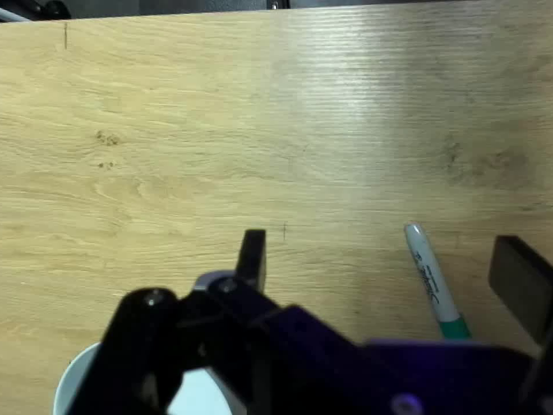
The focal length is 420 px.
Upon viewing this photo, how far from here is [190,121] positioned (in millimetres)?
410

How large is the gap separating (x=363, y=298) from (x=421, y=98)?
0.599 ft

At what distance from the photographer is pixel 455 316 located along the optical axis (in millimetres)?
348

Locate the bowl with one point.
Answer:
(199, 395)

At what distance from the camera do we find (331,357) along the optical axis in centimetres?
8.2

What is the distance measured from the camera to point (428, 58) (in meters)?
0.351

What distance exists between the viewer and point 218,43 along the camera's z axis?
39.7 centimetres

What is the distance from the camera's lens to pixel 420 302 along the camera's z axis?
369 millimetres

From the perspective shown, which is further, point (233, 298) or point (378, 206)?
point (378, 206)

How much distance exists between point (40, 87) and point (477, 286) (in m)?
0.468

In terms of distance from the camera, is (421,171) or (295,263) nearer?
(421,171)

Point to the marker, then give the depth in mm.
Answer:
(430,274), 351 mm

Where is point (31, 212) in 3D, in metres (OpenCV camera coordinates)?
(-0.263, 0.005, 0.464)

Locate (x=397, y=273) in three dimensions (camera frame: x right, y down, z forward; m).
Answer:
(0.107, 0.059, 0.372)

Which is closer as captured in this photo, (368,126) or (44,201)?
(368,126)

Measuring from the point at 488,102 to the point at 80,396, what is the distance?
1.170 feet

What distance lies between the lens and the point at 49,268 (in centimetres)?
46.5

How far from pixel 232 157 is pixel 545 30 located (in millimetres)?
280

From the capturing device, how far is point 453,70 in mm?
346
